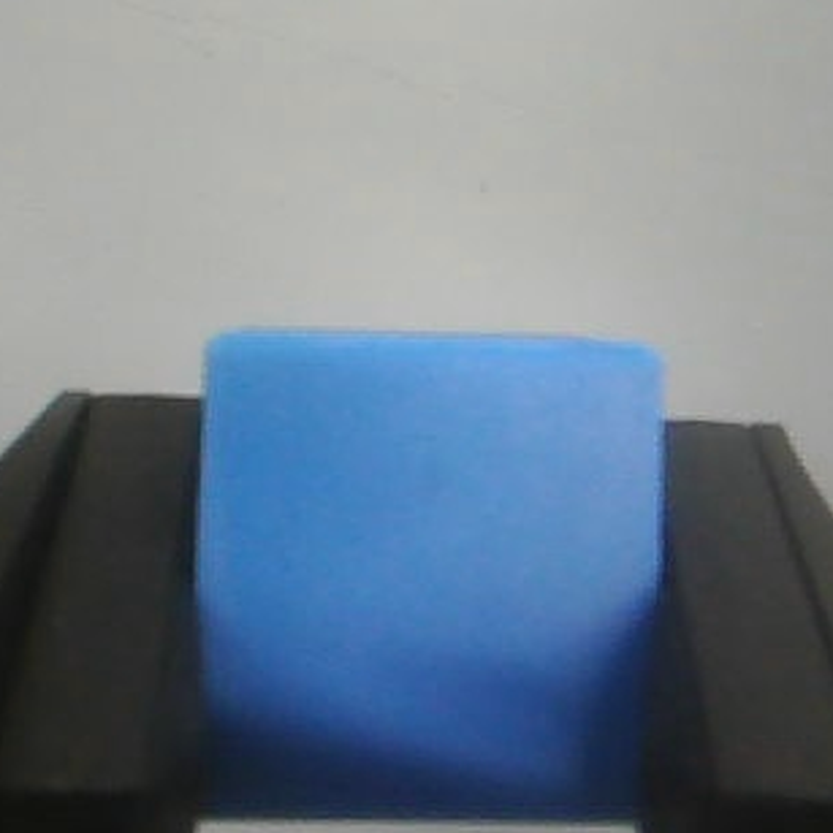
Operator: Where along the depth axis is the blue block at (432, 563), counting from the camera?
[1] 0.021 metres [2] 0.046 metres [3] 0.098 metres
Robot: 3
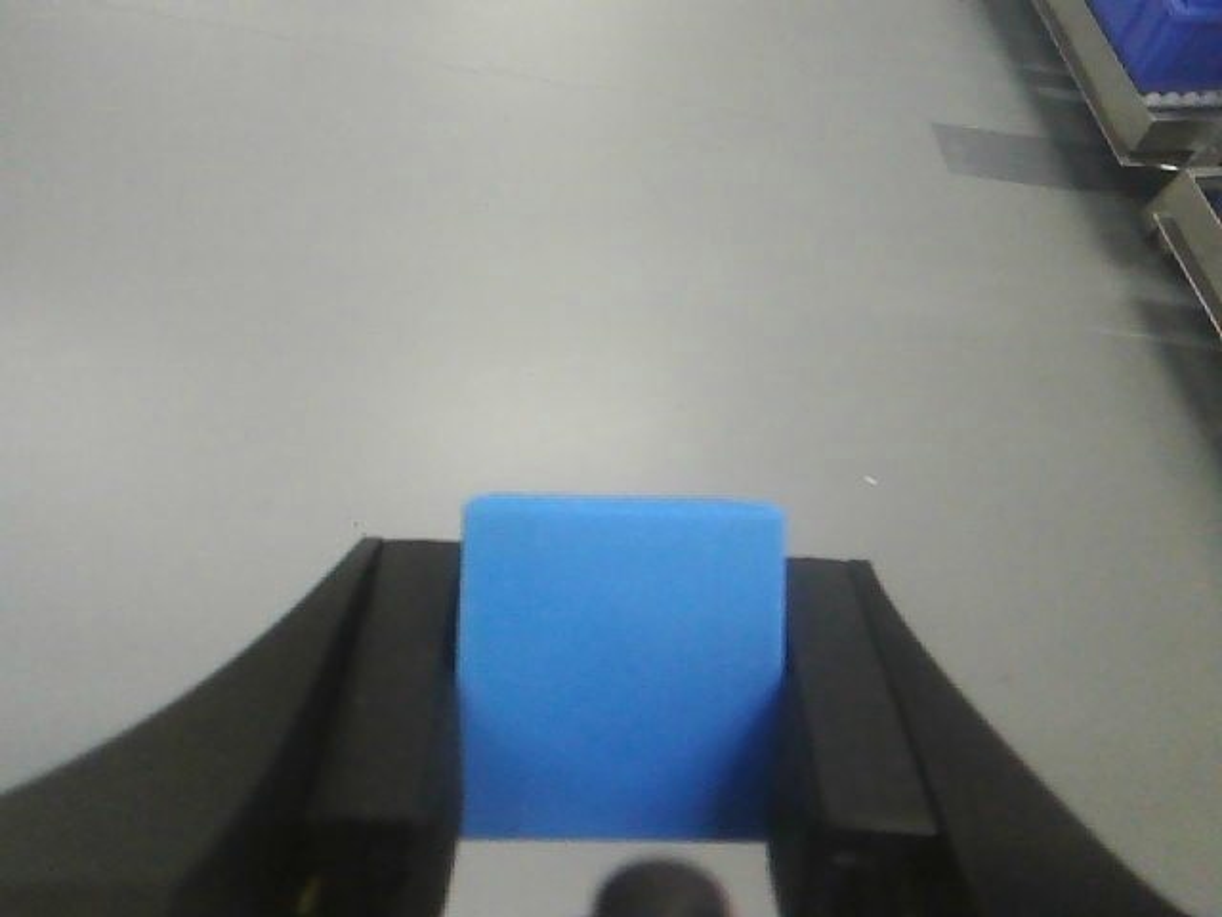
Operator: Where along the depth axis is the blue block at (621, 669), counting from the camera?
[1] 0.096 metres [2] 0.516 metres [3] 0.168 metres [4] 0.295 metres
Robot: 1
